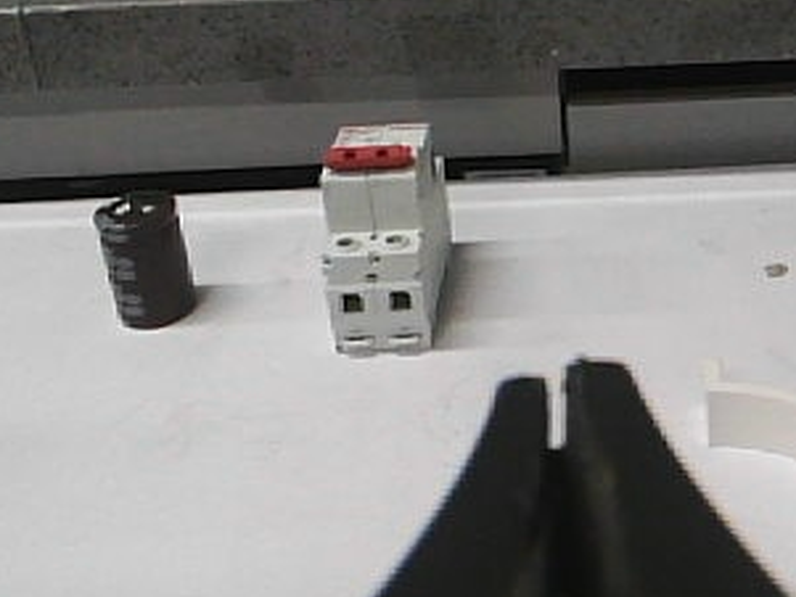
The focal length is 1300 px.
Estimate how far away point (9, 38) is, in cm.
56.3
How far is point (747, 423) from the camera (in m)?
0.412
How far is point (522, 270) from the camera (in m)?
0.524
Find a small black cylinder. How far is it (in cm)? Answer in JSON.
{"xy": [141, 236], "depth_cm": 48.7}
